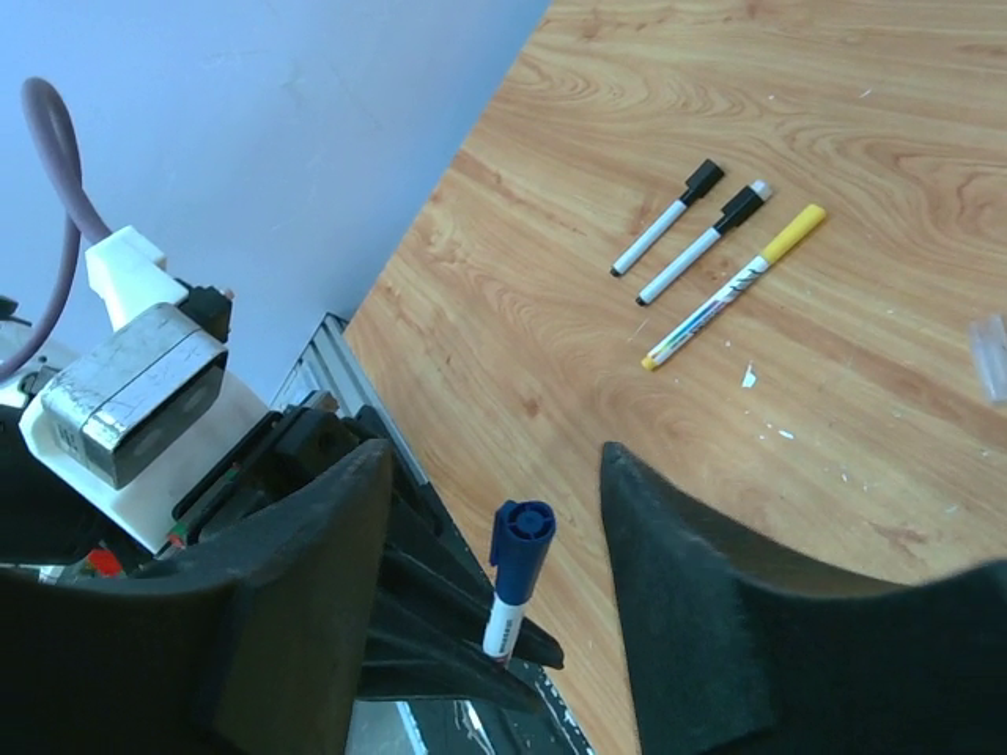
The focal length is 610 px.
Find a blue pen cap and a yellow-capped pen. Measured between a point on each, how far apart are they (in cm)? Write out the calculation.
Blue pen cap: pixel (523, 526), depth ~ 13.9 cm
Yellow-capped pen: pixel (812, 213), depth ~ 35.9 cm
Offset across the image ~ 22.2 cm
Depth offset = 35.9 - 13.9 = 22.0 cm
Total distance = sqrt(offset across the image**2 + depth offset**2) = sqrt(22.2**2 + 22.0**2) = 31.3 cm
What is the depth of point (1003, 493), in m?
0.262
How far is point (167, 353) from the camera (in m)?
0.162
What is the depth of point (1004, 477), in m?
0.264
